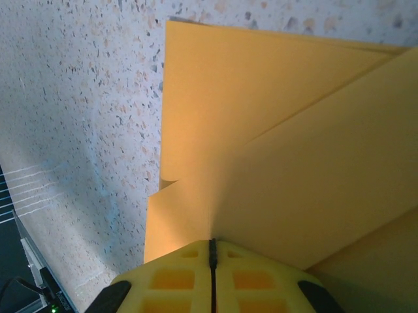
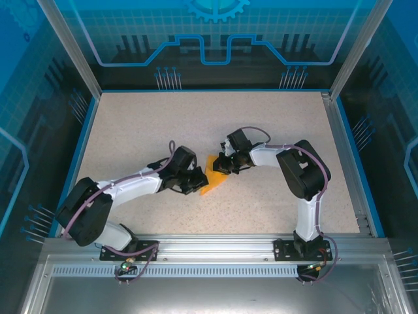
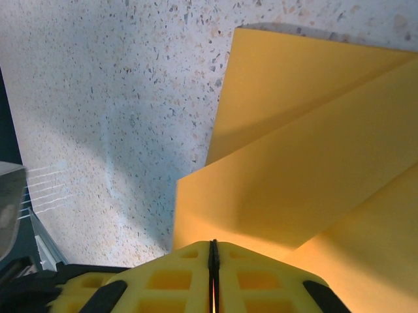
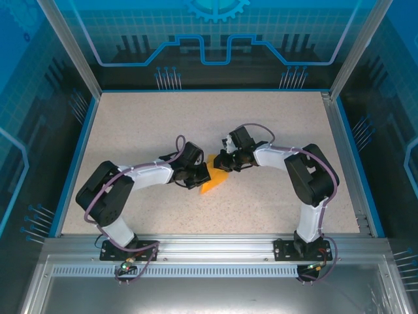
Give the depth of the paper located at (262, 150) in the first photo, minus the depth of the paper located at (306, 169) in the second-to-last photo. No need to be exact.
-2 cm
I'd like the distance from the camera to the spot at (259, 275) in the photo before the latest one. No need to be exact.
Approximately 7 cm
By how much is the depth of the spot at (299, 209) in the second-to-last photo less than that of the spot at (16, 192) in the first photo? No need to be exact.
36 cm
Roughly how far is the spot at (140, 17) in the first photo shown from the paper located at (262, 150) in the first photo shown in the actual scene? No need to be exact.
Approximately 6 cm
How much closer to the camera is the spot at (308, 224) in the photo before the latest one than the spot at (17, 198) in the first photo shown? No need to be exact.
36 cm
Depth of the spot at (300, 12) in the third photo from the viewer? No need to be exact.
Approximately 8 cm
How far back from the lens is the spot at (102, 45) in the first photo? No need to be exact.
Approximately 11 cm
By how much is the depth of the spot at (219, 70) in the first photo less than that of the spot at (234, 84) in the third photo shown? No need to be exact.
4 cm
